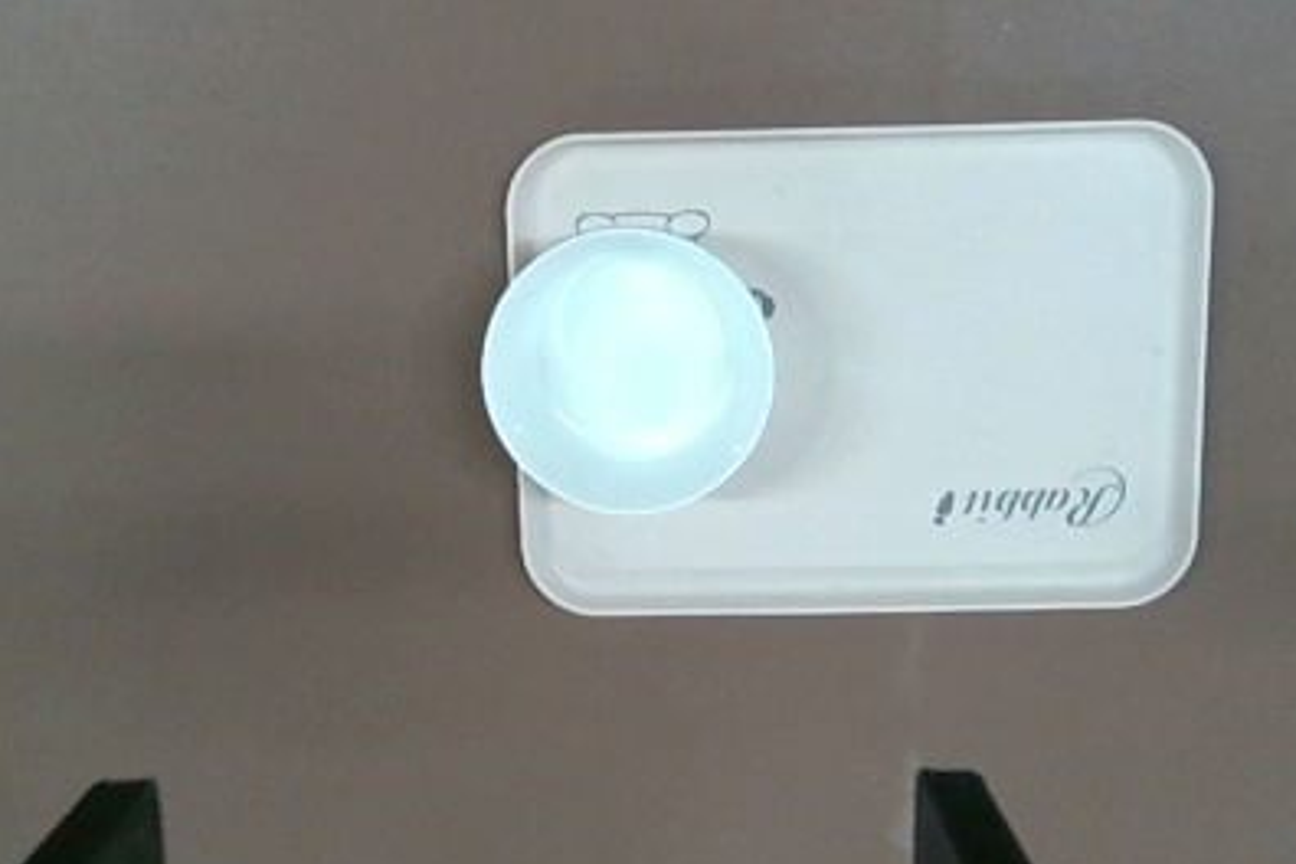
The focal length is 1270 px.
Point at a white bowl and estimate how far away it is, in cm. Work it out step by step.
Pixel: (626, 345)
Edges: (482, 371), (774, 371)
Span in pixels = 774 - 482 = 292 px
Physical span ≈ 12.0 cm
Depth = focal length · physical span / span in pixels = 1270 · 12.0 / 292 = 52.2 cm
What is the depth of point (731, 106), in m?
0.552
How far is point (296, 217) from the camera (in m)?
0.567
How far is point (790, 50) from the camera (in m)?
0.547
